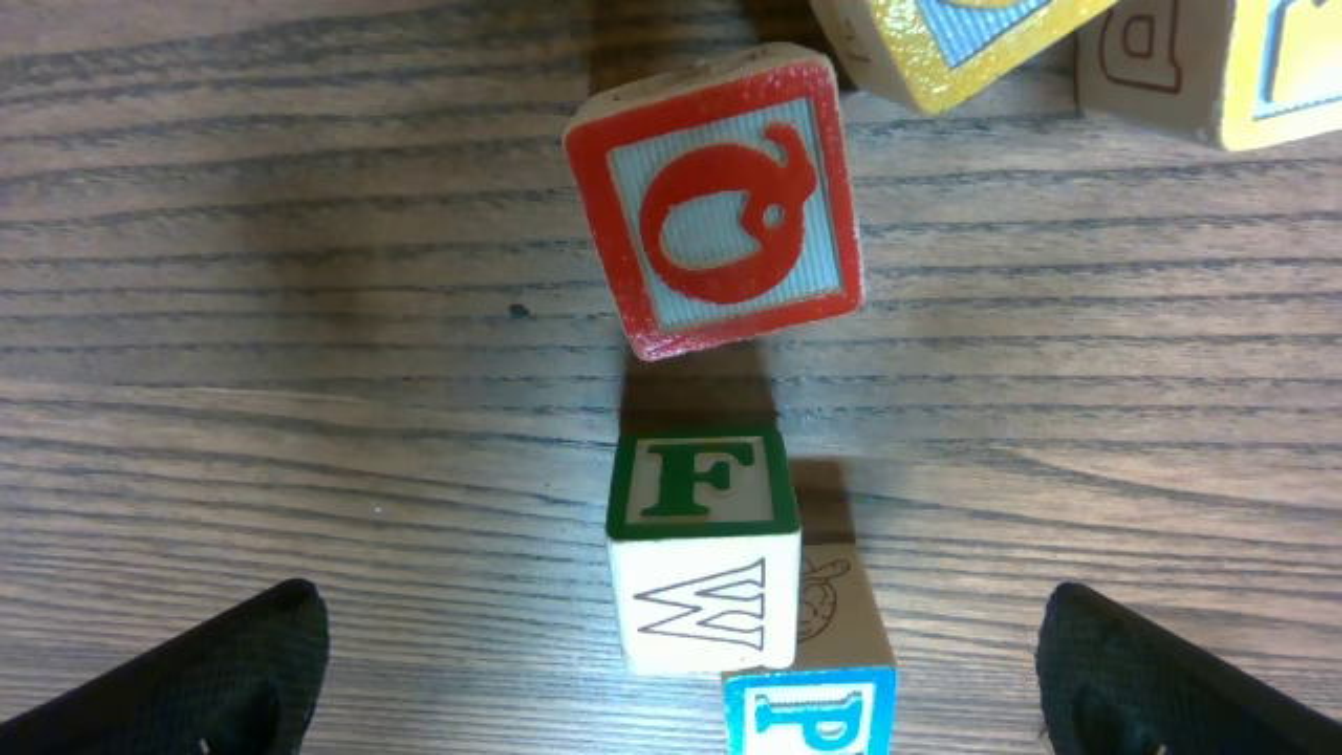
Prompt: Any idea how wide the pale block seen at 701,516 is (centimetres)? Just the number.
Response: 2.8

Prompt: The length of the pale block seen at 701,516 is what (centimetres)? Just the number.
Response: 4.0

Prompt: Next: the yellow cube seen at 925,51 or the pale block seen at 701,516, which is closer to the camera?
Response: yellow cube

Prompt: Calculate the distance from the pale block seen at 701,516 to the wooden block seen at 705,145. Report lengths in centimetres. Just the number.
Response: 5.5

